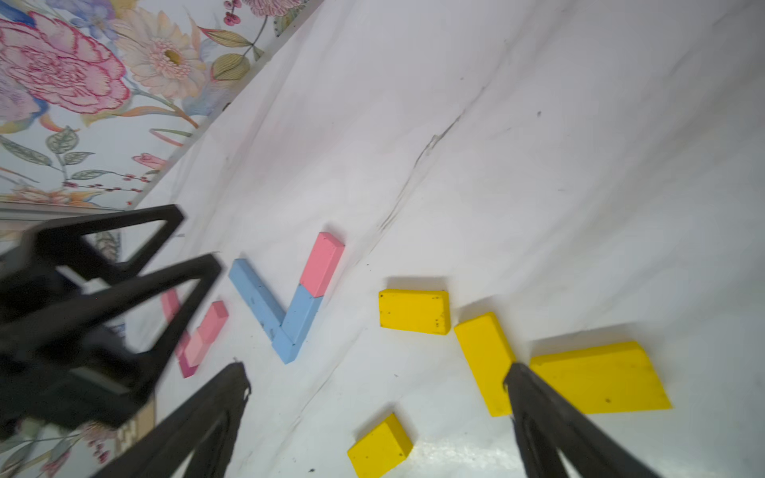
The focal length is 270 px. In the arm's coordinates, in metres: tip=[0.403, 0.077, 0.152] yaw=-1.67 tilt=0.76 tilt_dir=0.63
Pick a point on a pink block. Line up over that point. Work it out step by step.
Pink block: at (328, 247)
Going straight down, the gripper lands at: (470, 310)
Error right in the image ≈ -0.139 m
Error up in the image ≈ 0.046 m
Image right, in the arm's axes = (cos(yaw), sin(yaw)) = (cos(-1.67), sin(-1.67)) = (-0.099, -0.995)
Image up, in the arm's axes = (-sin(yaw), cos(yaw)) = (0.995, -0.099)
Move = error right * image right + error up * image up = -0.139 * (-0.099, -0.995) + 0.046 * (0.995, -0.099) = (0.060, 0.134) m
Target = tip + move = (0.403, 0.077) + (0.060, 0.134) = (0.463, 0.211) m
Length of the move = sqrt(0.060^2 + 0.134^2) = 0.147 m
Lined up to begin with (within 0.02 m)? 0.147 >= 0.02, so no
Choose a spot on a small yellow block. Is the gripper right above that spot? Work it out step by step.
Small yellow block: at (607, 379)
Going straight down, the gripper lands at: (470, 310)
Error right in the image ≈ 0.080 m
Error up in the image ≈ -0.025 m
Image right, in the arm's axes = (cos(yaw), sin(yaw)) = (cos(-1.67), sin(-1.67)) = (-0.099, -0.995)
Image up, in the arm's axes = (-sin(yaw), cos(yaw)) = (0.995, -0.099)
Move = error right * image right + error up * image up = 0.080 * (-0.099, -0.995) + (-0.025) * (0.995, -0.099) = (-0.033, -0.077) m
Target = tip + move = (0.403, 0.077) + (-0.033, -0.077) = (0.370, 0.000) m
Length of the move = sqrt((-0.033)^2 + (-0.077)^2) = 0.084 m
Lined up (within 0.02 m)? 0.084 >= 0.02, so no
